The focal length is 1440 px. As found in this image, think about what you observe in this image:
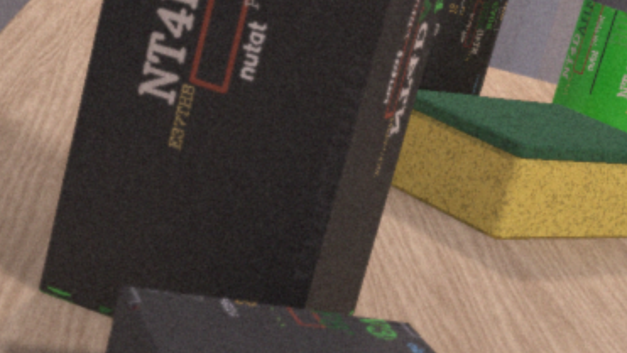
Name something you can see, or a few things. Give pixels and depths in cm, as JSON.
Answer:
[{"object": "sponge", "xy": [529, 169], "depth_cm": 54.5}]

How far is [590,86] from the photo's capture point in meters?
0.704

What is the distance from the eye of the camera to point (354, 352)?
30.9 centimetres

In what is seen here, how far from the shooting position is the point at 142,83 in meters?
0.357

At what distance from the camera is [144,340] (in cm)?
29.0

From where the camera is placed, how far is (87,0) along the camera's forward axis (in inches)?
32.63

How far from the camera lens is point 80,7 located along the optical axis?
0.802 m

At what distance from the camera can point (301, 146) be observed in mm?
347

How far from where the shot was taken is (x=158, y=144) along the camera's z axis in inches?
14.10
